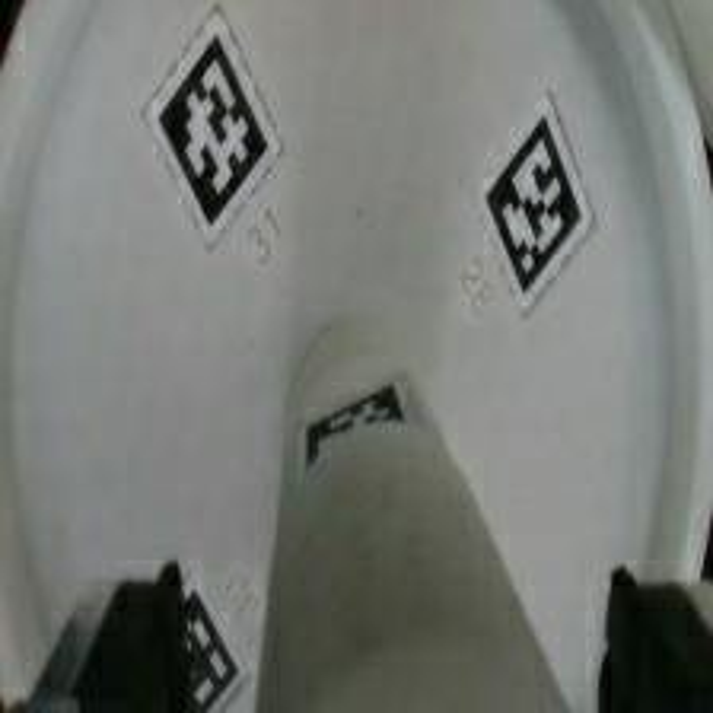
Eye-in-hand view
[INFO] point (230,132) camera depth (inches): 5
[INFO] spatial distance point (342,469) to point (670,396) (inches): 5
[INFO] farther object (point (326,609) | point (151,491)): point (151,491)
